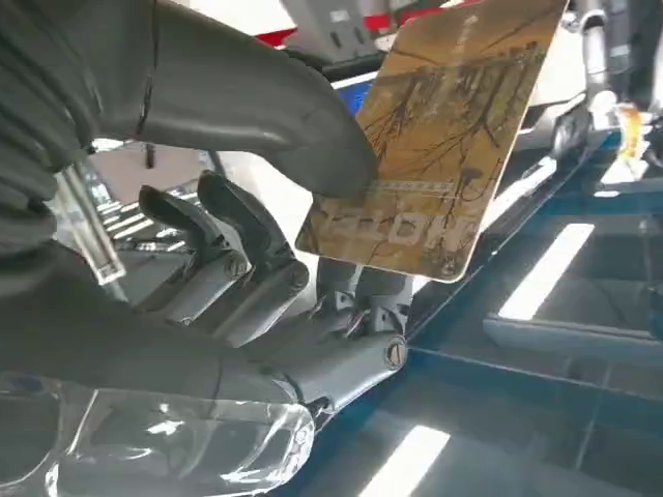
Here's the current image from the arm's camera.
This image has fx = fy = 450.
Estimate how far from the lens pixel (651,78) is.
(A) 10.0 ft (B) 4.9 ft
(B) 4.9 ft
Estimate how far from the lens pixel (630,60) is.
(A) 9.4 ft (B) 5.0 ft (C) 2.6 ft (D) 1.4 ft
(B) 5.0 ft
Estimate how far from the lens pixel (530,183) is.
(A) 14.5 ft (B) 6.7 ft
(A) 14.5 ft
